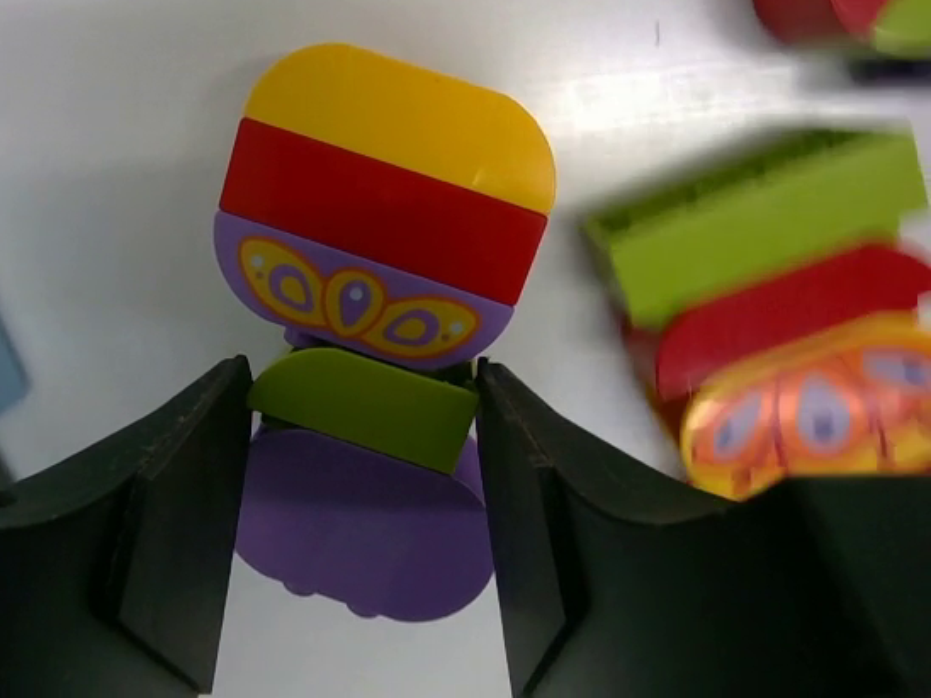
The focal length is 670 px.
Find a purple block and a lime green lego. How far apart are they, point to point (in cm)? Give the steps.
Purple block: pixel (374, 532), depth ≈ 14.3 cm
Lime green lego: pixel (408, 416), depth ≈ 13.6 cm
Difference in the image plane ≈ 2.7 cm
Depth difference = 14.3 - 13.6 = 0.7 cm
Total distance = √(difference in the image plane² + depth difference²) = √(2.7² + 0.7²) = 2.8 cm
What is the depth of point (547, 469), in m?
0.08
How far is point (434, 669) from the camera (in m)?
0.21
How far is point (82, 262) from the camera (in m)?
0.19
